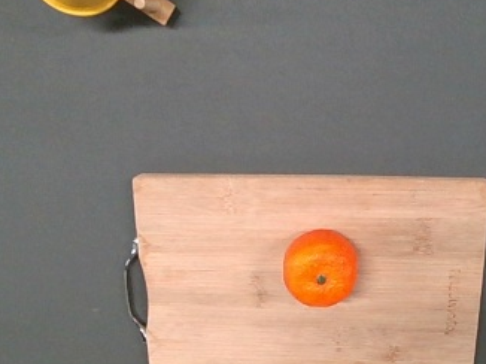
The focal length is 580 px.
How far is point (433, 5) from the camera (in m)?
0.49
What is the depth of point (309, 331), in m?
0.57
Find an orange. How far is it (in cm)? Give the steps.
Position in the image: (319, 255)
Edge pixels: (320, 230), (320, 306)
Apparent span = 306 - 230 = 76 px
True span: about 6.7 cm
Depth = focal length * true span / apparent span = 580 * 6.7 / 76 = 51.1 cm
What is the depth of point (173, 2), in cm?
50.1
